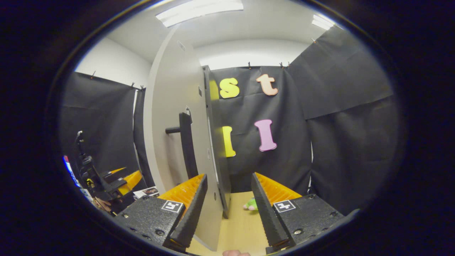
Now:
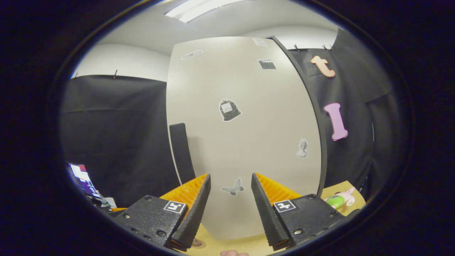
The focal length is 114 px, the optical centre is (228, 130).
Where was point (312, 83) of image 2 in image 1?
[250, 100]
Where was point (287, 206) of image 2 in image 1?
on the gripper
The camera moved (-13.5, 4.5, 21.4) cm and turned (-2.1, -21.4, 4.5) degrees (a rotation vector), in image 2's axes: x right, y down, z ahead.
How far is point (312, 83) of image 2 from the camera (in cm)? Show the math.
Same point in image 1: (250, 100)
Lens distortion: too large to triangulate
Depth: about 61.9 cm
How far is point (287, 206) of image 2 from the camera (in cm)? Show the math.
Same point in image 1: it moves with the camera, so can't triangulate
Depth: about 5.9 cm
